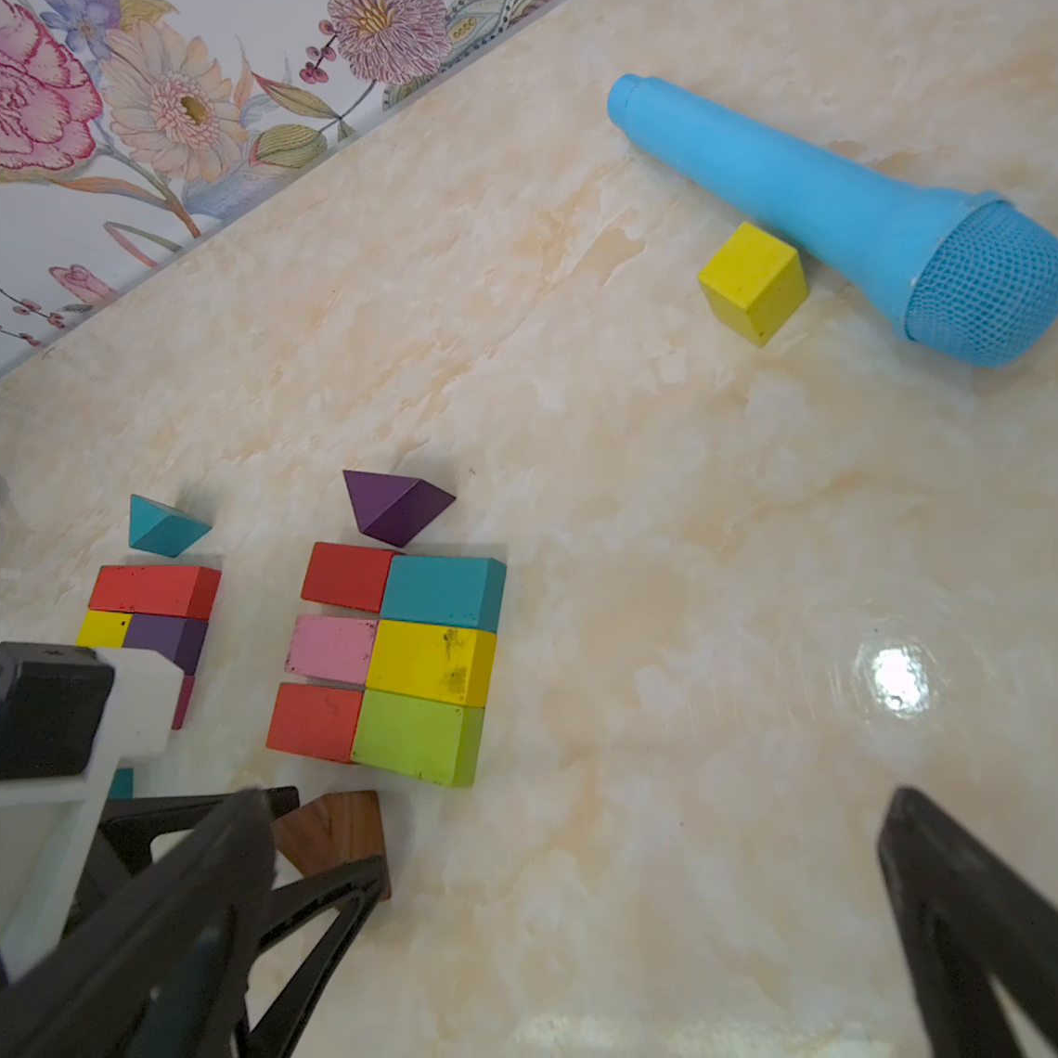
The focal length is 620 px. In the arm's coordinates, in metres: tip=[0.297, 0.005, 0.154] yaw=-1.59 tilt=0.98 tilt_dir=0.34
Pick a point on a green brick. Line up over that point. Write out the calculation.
Green brick: pixel (419, 739)
Going straight down, the gripper lands at: (773, 807)
Offset right in the picture ~ -0.146 m
Offset up in the picture ~ 0.022 m
Picture right, in the arm's axes = (cos(yaw), sin(yaw)) = (cos(-1.59), sin(-1.59)) = (-0.019, -1.000)
Picture up, in the arm's axes = (-sin(yaw), cos(yaw)) = (1.000, -0.019)
Move = offset right * picture right + offset up * picture up = -0.146 * (-0.019, -1.000) + 0.022 * (1.000, -0.019) = (0.025, 0.146) m
Goal = tip + move = (0.297, 0.005) + (0.025, 0.146) = (0.322, 0.151) m
Distance to move = sqrt(0.025**2 + 0.146**2) = 0.148 m
Already lined up (within 0.02 m)? 0.148 >= 0.02, so no
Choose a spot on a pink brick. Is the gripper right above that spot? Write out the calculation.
Pink brick: pixel (331, 642)
Going straight down, the gripper lands at: (773, 807)
Offset right in the picture ~ -0.208 m
Offset up in the picture ~ 0.066 m
Picture right, in the arm's axes = (cos(yaw), sin(yaw)) = (cos(-1.59), sin(-1.59)) = (-0.019, -1.000)
Picture up, in the arm's axes = (-sin(yaw), cos(yaw)) = (1.000, -0.019)
Move = offset right * picture right + offset up * picture up = -0.208 * (-0.019, -1.000) + 0.066 * (1.000, -0.019) = (0.070, 0.207) m
Goal = tip + move = (0.297, 0.005) + (0.070, 0.207) = (0.367, 0.212) m
Distance to move = sqrt(0.070**2 + 0.207**2) = 0.219 m
Lined up (within 0.02 m)? 0.219 >= 0.02, so no
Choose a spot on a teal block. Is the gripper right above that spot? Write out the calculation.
Teal block: pixel (437, 591)
Going straight down, the gripper lands at: (773, 807)
Offset right in the picture ~ -0.142 m
Offset up in the picture ~ 0.082 m
Picture right, in the arm's axes = (cos(yaw), sin(yaw)) = (cos(-1.59), sin(-1.59)) = (-0.019, -1.000)
Picture up, in the arm's axes = (-sin(yaw), cos(yaw)) = (1.000, -0.019)
Move = offset right * picture right + offset up * picture up = -0.142 * (-0.019, -1.000) + 0.082 * (1.000, -0.019) = (0.085, 0.140) m
Goal = tip + move = (0.297, 0.005) + (0.085, 0.140) = (0.382, 0.145) m
Distance to move = sqrt(0.085**2 + 0.140**2) = 0.164 m
Lined up (within 0.02 m)? 0.164 >= 0.02, so no
